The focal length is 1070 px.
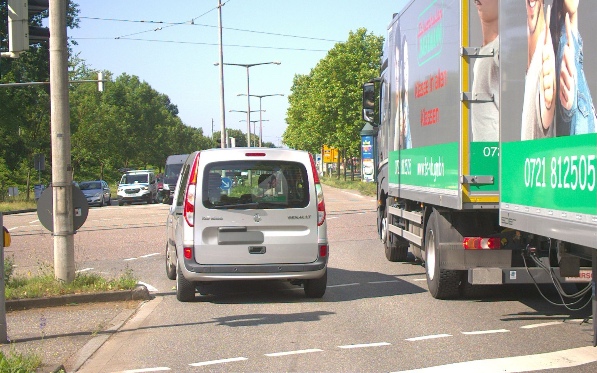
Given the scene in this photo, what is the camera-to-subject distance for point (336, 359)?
8604 mm

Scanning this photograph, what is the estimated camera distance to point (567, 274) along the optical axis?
10.2 m

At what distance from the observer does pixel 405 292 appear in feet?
43.4

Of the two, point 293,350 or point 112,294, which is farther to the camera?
point 112,294

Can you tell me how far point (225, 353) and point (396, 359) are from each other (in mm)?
1471

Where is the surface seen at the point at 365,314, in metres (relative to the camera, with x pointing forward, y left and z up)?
(11.56, -0.75, -1.42)

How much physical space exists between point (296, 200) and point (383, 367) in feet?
14.1

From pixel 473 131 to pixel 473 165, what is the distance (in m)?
0.32

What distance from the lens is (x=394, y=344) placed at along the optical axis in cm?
951

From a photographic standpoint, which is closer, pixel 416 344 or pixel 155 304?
pixel 416 344

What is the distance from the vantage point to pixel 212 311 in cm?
1158

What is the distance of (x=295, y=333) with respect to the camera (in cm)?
1001

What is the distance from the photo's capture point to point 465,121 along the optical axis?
1014 centimetres

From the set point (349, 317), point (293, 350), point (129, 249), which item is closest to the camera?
point (293, 350)

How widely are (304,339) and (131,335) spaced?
1653mm

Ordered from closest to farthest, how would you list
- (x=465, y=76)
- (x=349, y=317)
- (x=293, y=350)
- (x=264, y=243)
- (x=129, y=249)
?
(x=293, y=350)
(x=465, y=76)
(x=349, y=317)
(x=264, y=243)
(x=129, y=249)

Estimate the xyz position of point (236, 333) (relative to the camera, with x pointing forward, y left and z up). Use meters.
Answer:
(10.00, 0.56, -1.41)

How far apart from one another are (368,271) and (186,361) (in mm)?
7441

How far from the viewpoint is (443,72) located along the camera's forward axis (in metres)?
10.1

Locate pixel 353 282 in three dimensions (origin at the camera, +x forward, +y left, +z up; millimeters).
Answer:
(14395, -770, -1339)

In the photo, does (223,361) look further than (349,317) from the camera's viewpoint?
No

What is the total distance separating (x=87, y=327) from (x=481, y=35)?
4742mm

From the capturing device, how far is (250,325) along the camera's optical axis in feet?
34.1
